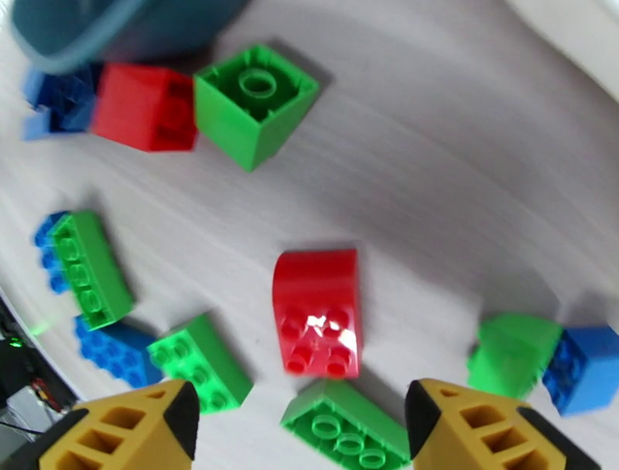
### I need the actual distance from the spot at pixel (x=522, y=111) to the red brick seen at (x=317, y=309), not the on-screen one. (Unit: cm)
I'd say 11.0 cm.

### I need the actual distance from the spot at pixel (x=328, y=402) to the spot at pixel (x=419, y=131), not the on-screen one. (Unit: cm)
I'd say 11.2 cm.

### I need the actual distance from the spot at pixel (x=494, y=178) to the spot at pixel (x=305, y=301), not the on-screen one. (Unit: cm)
I'd say 8.5 cm.

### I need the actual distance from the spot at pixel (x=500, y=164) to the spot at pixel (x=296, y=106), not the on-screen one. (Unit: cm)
I'd say 7.8 cm.

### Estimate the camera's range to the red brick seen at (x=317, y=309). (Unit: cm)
Roughly 11.4 cm.

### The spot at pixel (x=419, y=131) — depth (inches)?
4.4 in, roughly.

